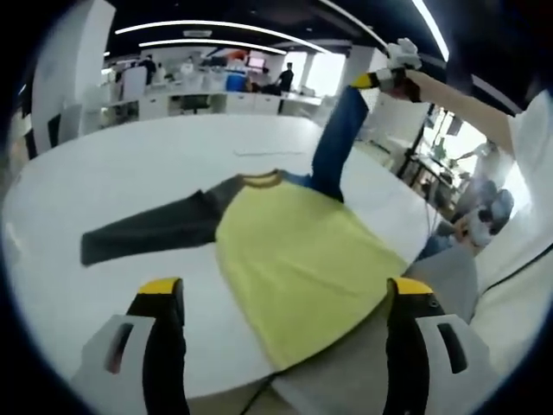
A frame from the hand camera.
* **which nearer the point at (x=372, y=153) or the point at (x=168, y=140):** the point at (x=168, y=140)
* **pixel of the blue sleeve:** (x=333, y=146)
